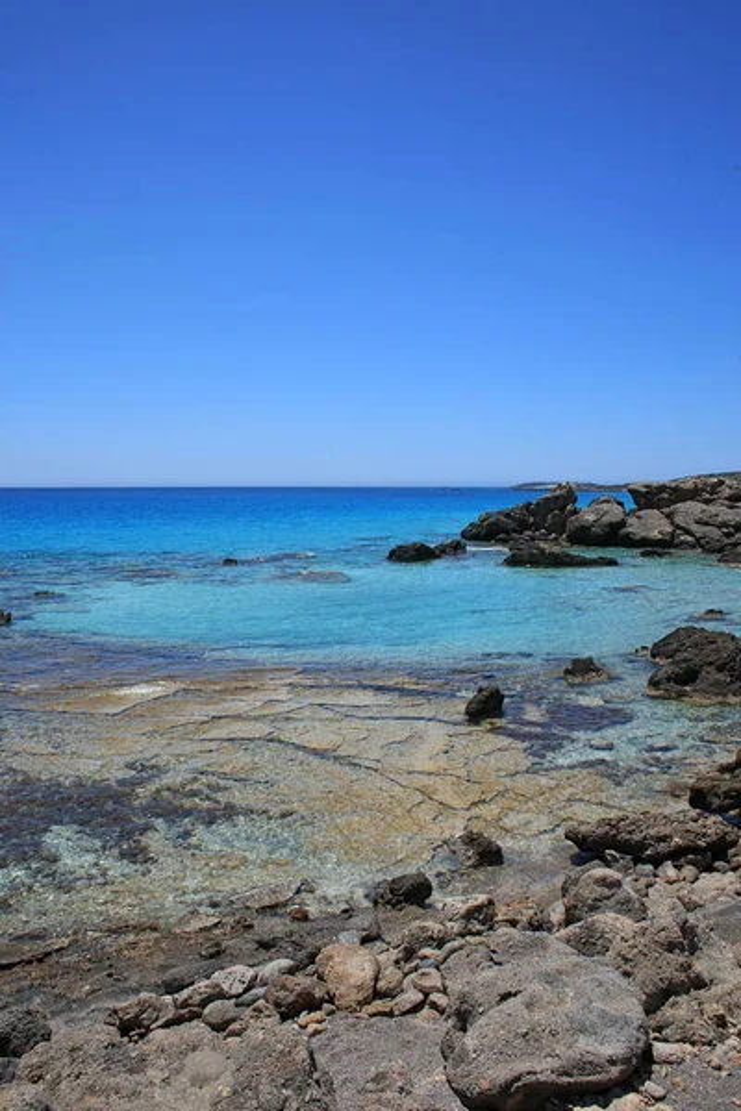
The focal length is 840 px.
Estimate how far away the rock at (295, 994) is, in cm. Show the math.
Endpoints: (264, 997), (326, 997)
Real span: about 39.0 cm
Span in the image = 326 - 264 = 62 px
Distance = focal length * real span / span in the image = 840 * 39.0 / 62 = 528.4 cm
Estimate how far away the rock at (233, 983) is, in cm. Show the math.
Endpoints: (209, 979), (256, 979)
Real span: about 31.8 cm
Span in the image = 256 - 209 = 47 px
Distance = focal length * real span / span in the image = 840 * 31.8 / 47 = 568.3 cm
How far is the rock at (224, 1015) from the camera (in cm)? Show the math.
Endpoints: (206, 1025), (234, 1001)
Real span: about 23.1 cm
Span in the image = sqrt((234 - 206)^2 + (1025 - 1001)^2) = 37 px
Distance = focal length * real span / span in the image = 840 * 23.1 / 37 = 524.4 cm
